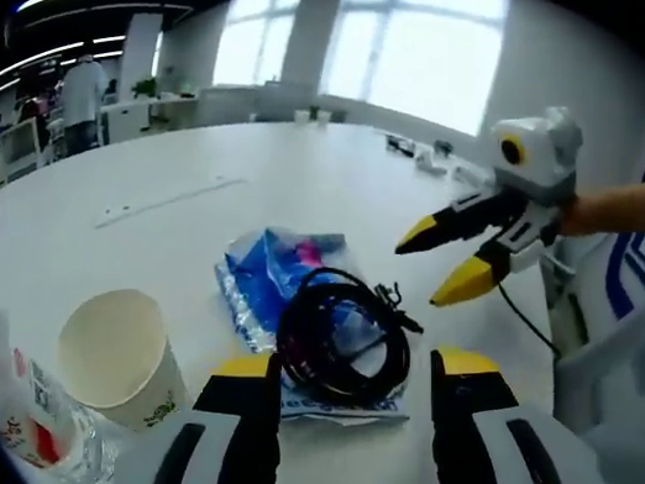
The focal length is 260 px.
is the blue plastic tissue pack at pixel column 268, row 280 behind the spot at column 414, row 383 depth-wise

Yes

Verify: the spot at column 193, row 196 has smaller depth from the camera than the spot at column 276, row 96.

Yes

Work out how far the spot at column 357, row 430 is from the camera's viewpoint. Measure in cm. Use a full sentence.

The spot at column 357, row 430 has a depth from the camera of 14.6 centimeters.

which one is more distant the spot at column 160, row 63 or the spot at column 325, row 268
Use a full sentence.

Comparing the spot at column 325, row 268 and the spot at column 160, row 63, the more distant object is the spot at column 160, row 63.

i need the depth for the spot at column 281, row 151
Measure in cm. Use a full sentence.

As far as I can tell, the spot at column 281, row 151 is 71.1 centimeters from the camera.

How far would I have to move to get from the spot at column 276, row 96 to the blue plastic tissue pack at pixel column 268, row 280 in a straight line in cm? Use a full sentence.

The segment joining the spot at column 276, row 96 and the blue plastic tissue pack at pixel column 268, row 280 has a length of 245.4 centimeters.

